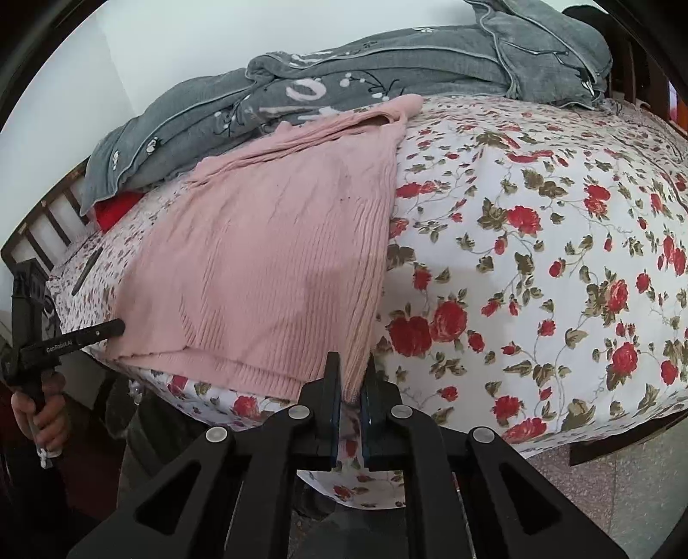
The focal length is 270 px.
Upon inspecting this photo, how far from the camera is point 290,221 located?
0.176 m

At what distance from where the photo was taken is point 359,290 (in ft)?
0.387

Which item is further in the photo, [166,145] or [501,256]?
[166,145]

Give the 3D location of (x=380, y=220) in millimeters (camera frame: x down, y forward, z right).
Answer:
(-39, 140, 17)

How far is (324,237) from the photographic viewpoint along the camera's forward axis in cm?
15.6

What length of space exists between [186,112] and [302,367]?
2.578 feet

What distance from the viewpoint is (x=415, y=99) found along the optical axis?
30.6cm

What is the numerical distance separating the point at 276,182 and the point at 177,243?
0.123 metres

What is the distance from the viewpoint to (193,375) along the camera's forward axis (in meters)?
0.159

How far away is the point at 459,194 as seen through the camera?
141 mm

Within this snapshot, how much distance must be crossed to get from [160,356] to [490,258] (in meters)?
0.251

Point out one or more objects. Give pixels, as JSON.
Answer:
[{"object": "red cloth", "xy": [114, 211]}]

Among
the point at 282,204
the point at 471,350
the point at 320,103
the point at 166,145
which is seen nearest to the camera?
the point at 471,350

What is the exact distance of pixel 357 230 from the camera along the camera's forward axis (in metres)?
0.142

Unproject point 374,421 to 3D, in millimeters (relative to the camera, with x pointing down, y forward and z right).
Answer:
(38, 72, 7)

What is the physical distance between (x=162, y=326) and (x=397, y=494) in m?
0.218

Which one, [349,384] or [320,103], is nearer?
[349,384]

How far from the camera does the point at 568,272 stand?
0.104 metres
